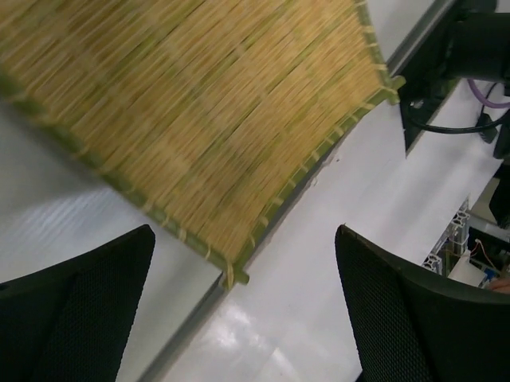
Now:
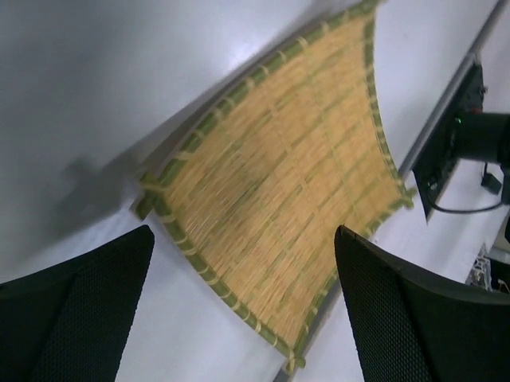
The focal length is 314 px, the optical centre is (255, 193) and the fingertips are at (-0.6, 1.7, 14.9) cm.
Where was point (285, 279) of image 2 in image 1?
[222, 181]
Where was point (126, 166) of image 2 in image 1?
out of view
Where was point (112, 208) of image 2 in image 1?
out of view
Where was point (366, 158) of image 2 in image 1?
[338, 28]
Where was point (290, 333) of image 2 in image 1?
[230, 246]
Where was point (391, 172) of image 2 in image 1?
[372, 52]
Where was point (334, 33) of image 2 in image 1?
out of view
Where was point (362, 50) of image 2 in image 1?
out of view
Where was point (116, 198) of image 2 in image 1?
out of view
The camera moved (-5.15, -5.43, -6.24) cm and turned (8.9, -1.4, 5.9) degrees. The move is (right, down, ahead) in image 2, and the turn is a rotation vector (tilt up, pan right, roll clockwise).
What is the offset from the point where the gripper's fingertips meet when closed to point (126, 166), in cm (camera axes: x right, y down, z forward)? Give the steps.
Match in image 1: out of view, so can't triangulate
Estimated depth ≈ 15.8 cm
Right of the camera = (x - centre x) · depth / focal length = (126 - 255) · 15.8 / 314 = -6.5 cm
Down from the camera = (y - centre y) · depth / focal length = (166 - 193) · 15.8 / 314 = -1.4 cm
From the fingertips = (right, down, depth) - fingertips = (-6.5, -1.4, 15.8) - (-0.6, 1.7, 14.9) = (-5.9, -3.1, 0.9) cm
Between the fingers? no
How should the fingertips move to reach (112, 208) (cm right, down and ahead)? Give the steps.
Match in image 1: out of view, so can't triangulate
Estimated depth ≈ 15.9 cm
Right of the camera = (x - centre x) · depth / focal length = (112 - 255) · 15.9 / 314 = -7.2 cm
Down from the camera = (y - centre y) · depth / focal length = (208 - 193) · 15.9 / 314 = 0.8 cm
From the fingertips = (right, down, depth) - fingertips = (-7.2, 0.8, 15.9) - (-0.6, 1.7, 14.9) = (-6.6, -0.9, 1.0) cm
Between the fingers? no
